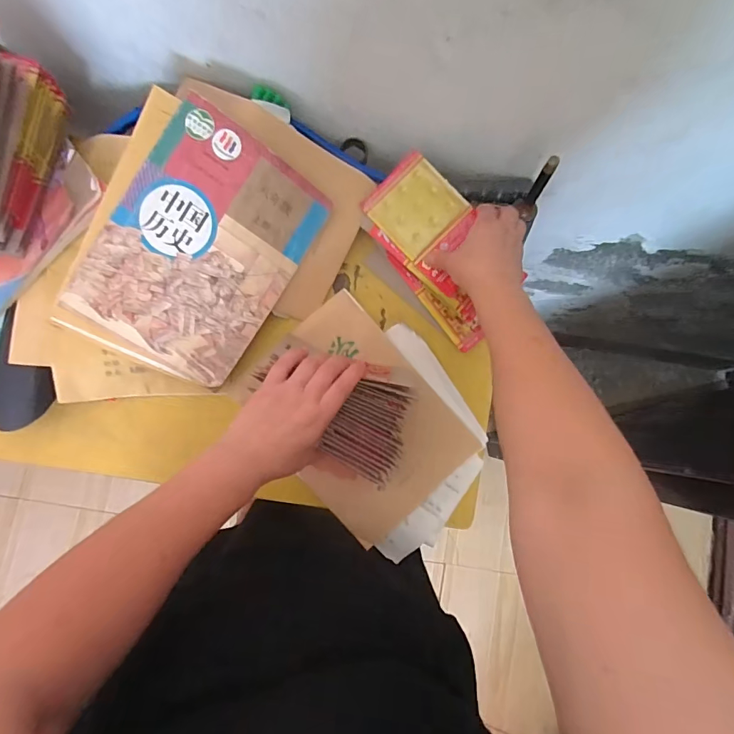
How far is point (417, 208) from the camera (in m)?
0.508
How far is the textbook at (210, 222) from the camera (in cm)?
47.1
